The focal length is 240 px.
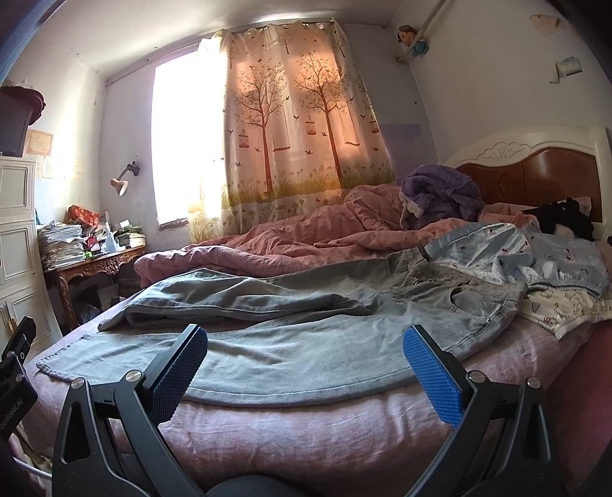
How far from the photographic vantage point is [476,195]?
69.9cm

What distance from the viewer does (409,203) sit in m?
0.902

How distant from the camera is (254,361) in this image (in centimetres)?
32.7

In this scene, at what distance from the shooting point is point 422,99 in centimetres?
148.2

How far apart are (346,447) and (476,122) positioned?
169.5cm

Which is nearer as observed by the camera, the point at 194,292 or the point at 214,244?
the point at 194,292

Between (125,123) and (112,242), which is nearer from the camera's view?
(112,242)

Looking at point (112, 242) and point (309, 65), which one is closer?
point (112, 242)

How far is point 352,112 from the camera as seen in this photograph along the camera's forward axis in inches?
58.13

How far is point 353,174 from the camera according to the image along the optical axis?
1.556 meters

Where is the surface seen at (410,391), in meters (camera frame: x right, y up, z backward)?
(0.117, -0.148, -0.212)

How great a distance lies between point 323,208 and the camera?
1.151m

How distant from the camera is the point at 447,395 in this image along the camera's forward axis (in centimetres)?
6.1

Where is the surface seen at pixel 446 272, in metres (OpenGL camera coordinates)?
(0.334, -0.034, -0.489)

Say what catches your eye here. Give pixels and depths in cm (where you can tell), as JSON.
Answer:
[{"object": "carved wooden headboard", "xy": [536, 168]}, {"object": "quilted pink duvet", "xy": [287, 237]}, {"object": "curtain", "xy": [291, 126], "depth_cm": 140.8}, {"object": "bed", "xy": [306, 432], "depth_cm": 19.1}]

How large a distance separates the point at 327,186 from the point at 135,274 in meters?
1.498

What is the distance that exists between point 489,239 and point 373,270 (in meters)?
0.362

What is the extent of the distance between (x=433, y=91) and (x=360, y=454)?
2.112 meters
